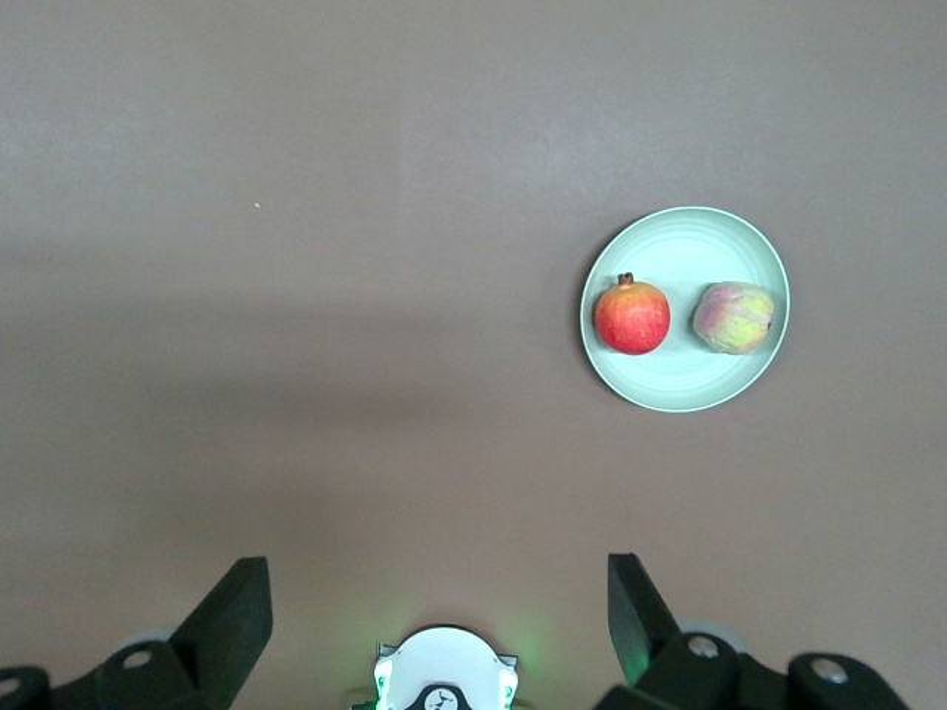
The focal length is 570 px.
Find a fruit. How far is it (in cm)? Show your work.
Location: (632, 311)
Opposite edges: (599, 299), (666, 334)
Apparent size = √((666 − 599)² + (334 − 299)²) = 76 px
Physical size ≈ 7.6 cm
Depth = focal length × physical size ÷ apparent size = 570 × 7.6 ÷ 76 = 57.0 cm
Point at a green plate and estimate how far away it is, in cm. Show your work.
Location: (682, 250)
Opposite edges: (608, 385), (761, 232)
Apparent size = √((761 − 608)² + (385 − 232)²) = 216 px
Physical size ≈ 22.7 cm
Depth = focal length × physical size ÷ apparent size = 570 × 22.7 ÷ 216 = 59.9 cm
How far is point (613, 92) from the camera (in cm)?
58.6
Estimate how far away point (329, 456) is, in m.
0.69
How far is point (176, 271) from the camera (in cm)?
64.5
